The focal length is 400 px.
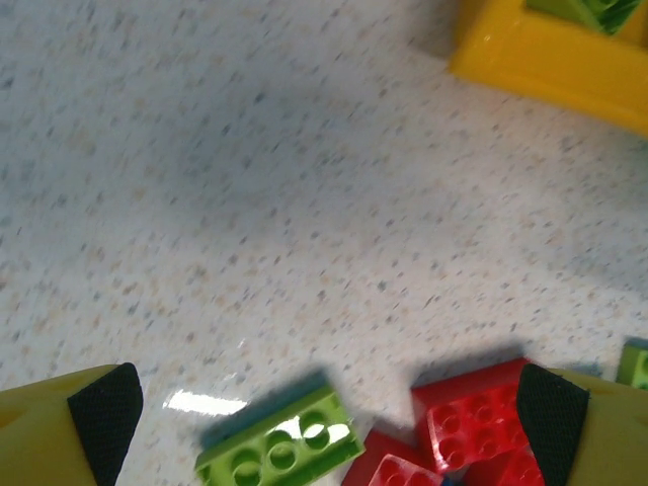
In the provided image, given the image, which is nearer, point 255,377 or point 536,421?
point 536,421

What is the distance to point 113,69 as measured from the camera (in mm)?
151

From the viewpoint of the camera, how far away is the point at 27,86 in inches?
5.73

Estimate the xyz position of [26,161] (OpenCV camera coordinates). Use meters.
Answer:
(-0.112, -0.031, 0.147)

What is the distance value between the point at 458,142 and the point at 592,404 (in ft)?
0.446

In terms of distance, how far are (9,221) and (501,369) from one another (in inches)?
8.65

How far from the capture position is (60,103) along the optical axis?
14.8 cm

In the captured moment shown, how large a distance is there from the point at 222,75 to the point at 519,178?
0.144m

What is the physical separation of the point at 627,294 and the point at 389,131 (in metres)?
0.156

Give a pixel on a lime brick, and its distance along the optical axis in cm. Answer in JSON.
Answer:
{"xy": [278, 446], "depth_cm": 16.1}

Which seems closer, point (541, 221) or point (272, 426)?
point (272, 426)

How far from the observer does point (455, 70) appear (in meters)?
0.151

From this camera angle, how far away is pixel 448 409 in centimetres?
17.0

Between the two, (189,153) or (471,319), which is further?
(471,319)

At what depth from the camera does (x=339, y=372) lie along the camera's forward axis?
17.8cm

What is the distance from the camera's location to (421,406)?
0.174m

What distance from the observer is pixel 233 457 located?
16.0cm

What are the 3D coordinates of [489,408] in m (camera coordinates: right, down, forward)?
(0.073, 0.073, 0.172)
